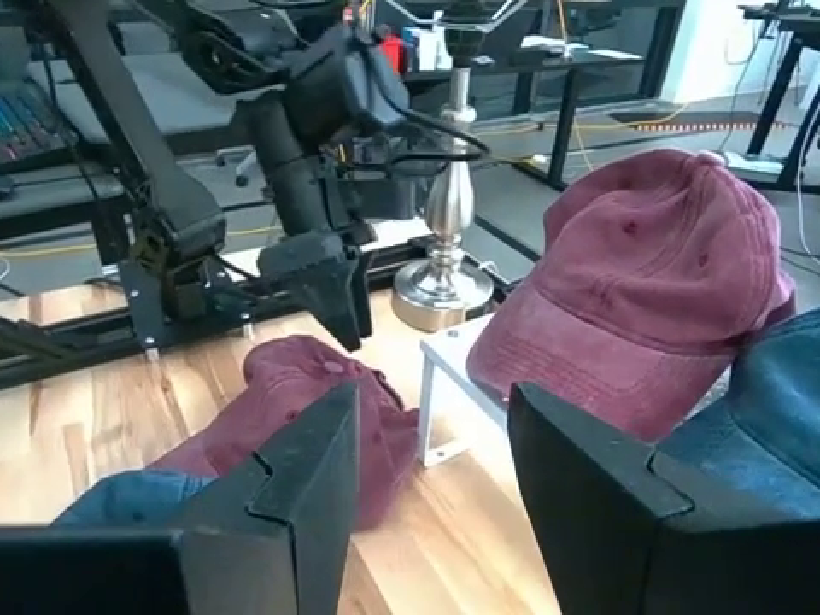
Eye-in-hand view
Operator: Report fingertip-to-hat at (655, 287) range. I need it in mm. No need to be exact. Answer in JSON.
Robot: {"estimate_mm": 282}
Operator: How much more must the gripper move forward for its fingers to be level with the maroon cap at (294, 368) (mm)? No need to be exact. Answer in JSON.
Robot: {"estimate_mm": 311}
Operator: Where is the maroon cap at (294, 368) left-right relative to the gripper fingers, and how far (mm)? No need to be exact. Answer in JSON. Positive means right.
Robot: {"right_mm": -89}
